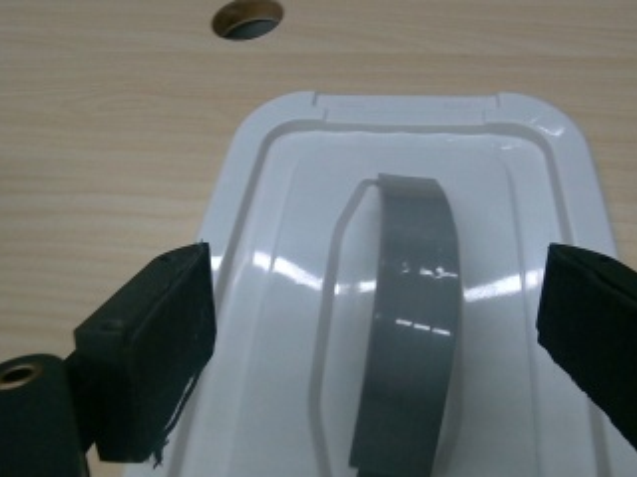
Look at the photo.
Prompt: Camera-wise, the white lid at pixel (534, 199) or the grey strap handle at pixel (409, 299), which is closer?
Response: The grey strap handle

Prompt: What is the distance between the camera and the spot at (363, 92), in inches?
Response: About 9.5in

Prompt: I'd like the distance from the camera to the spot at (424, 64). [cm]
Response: About 24.7cm

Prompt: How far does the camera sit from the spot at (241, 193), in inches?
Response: About 8.0in

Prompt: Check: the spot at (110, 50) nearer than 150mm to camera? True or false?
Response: False

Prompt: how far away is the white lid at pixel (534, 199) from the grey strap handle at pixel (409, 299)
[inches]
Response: About 4.0in

